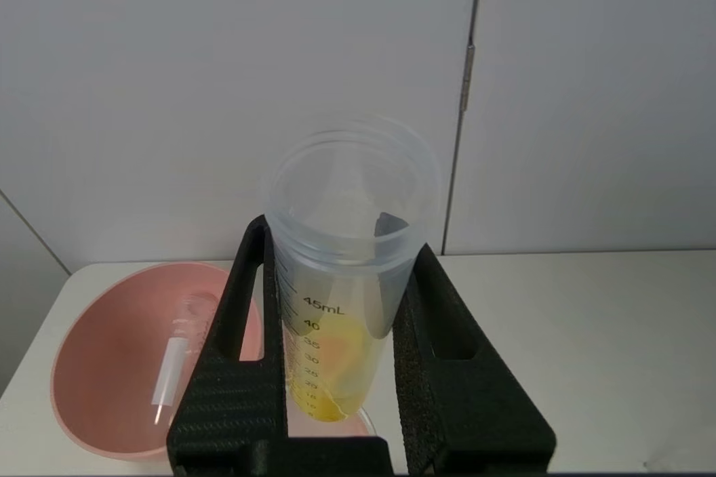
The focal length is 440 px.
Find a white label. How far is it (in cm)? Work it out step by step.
Location: (177, 344)
Opposite edges: (161, 404), (179, 337)
Apparent span = sqrt((179 - 161)^2 + (404 - 337)^2) = 69 px
Actual span ≈ 4.9 cm
Distance from the camera = focal length * actual span / apparent span = 440 * 4.9 / 69 = 31.2 cm
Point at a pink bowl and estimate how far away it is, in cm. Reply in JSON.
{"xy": [111, 351], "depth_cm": 35.1}
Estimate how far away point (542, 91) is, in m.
0.285
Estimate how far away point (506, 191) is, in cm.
35.0
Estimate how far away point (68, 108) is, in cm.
32.7
